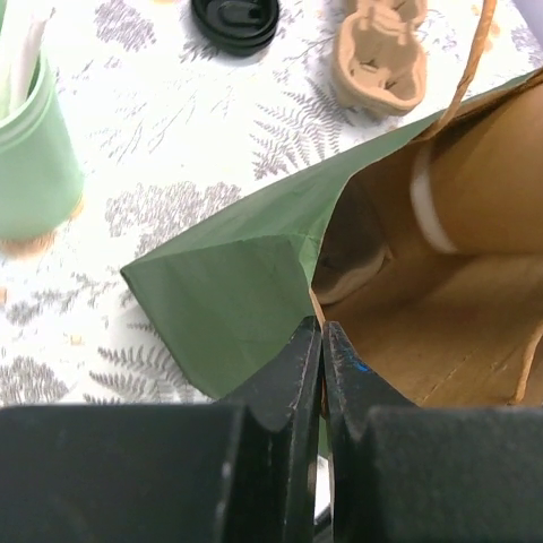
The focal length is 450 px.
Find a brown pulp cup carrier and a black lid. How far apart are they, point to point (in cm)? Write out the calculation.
Brown pulp cup carrier: pixel (378, 55), depth ≈ 50.2 cm
Black lid: pixel (240, 27), depth ≈ 45.7 cm
Difference across the image ≈ 14.9 cm
Depth difference = 50.2 - 45.7 = 4.5 cm
Distance = sqrt(difference across the image^2 + depth difference^2) = sqrt(14.9^2 + 4.5^2) = 15.6 cm
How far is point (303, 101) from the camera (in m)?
0.488
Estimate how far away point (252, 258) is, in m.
0.158
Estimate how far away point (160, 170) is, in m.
0.412
